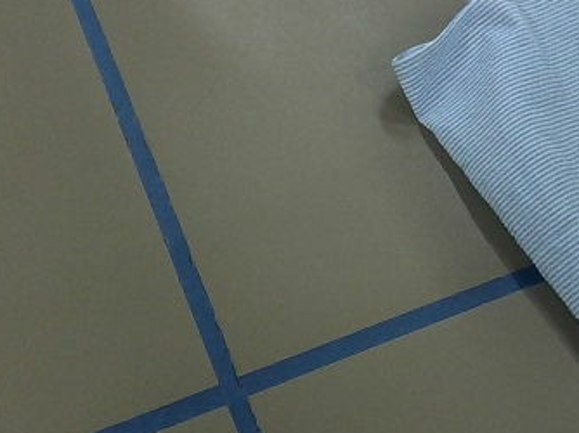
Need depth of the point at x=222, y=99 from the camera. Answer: 43.3cm
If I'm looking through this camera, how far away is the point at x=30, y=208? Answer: 39.6cm
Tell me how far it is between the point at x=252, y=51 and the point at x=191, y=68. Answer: 3.5cm
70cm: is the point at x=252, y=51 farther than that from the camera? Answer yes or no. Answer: No
